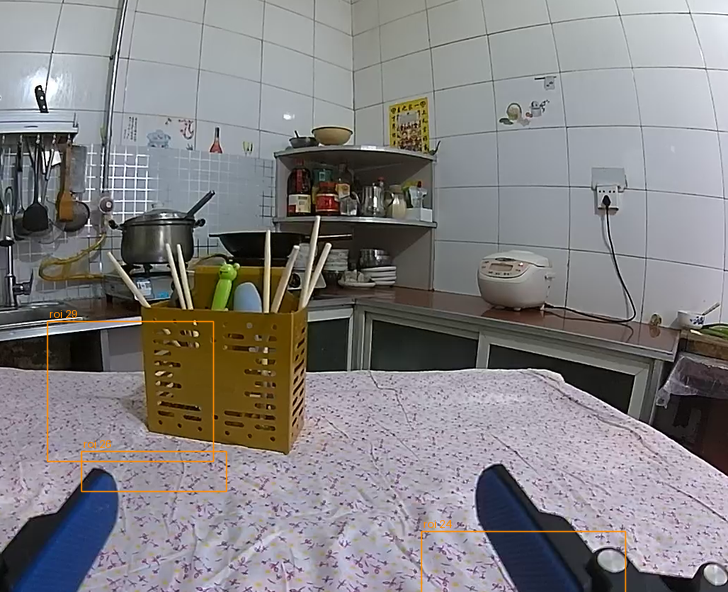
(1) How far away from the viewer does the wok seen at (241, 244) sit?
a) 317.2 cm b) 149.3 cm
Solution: b) 149.3 cm
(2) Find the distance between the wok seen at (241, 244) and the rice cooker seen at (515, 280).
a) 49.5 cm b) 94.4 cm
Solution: b) 94.4 cm
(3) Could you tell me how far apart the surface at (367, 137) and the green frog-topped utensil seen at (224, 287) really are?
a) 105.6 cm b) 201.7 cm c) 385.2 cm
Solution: b) 201.7 cm
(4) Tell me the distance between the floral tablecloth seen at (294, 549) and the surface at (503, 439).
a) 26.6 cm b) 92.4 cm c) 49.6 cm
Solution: a) 26.6 cm
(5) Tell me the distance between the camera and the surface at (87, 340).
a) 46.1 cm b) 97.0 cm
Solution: b) 97.0 cm
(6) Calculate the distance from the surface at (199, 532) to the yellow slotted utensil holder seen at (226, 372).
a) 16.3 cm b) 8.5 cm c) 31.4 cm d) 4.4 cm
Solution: a) 16.3 cm
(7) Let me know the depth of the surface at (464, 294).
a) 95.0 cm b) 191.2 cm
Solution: b) 191.2 cm
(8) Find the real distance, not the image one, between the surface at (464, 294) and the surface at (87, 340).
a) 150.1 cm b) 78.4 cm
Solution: a) 150.1 cm
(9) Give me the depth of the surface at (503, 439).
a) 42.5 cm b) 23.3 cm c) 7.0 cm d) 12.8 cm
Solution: a) 42.5 cm
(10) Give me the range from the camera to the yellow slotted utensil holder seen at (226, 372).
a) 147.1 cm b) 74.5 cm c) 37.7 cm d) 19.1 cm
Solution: c) 37.7 cm
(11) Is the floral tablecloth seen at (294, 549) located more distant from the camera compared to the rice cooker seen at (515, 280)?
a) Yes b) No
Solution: b) No
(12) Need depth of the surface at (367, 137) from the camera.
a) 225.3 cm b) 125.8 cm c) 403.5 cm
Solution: a) 225.3 cm
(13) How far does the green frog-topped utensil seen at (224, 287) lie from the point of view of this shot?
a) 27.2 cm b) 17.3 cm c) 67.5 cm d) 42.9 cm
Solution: d) 42.9 cm
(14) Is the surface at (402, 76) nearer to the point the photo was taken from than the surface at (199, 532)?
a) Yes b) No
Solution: b) No
